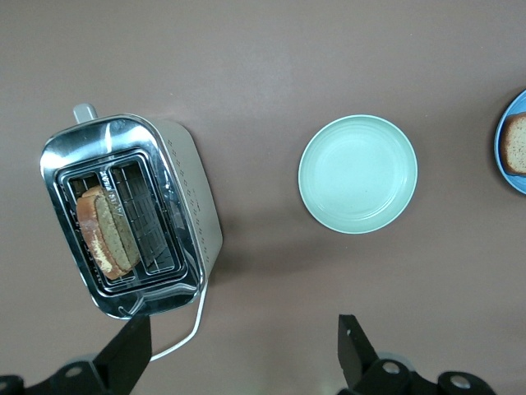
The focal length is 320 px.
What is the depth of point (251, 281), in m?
0.59
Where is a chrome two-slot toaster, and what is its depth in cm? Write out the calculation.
Location: (143, 160)
Endpoints: (103, 118), (171, 307)
Size in pixels = √((171 − 103)² + (307 − 118)²) = 201 px
Physical size ≈ 24.1 cm
Distance = focal length × physical size / size in pixels = 320 × 24.1 / 201 = 38.4 cm
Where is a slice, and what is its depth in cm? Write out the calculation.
Location: (107, 234)
Endpoints: (86, 191), (126, 272)
Size in pixels = √((126 − 86)² + (272 − 191)²) = 90 px
Physical size ≈ 10.2 cm
Distance = focal length × physical size / size in pixels = 320 × 10.2 / 90 = 36.3 cm
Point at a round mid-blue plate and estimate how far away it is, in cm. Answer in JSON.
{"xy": [514, 181], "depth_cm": 53.7}
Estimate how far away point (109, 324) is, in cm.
60.9
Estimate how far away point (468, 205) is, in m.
0.56
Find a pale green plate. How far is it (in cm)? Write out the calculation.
Location: (358, 168)
Endpoints: (298, 174), (417, 174)
Size in pixels = 417 − 298 = 119 px
Physical size ≈ 20.0 cm
Distance = focal length × physical size / size in pixels = 320 × 20.0 / 119 = 53.8 cm
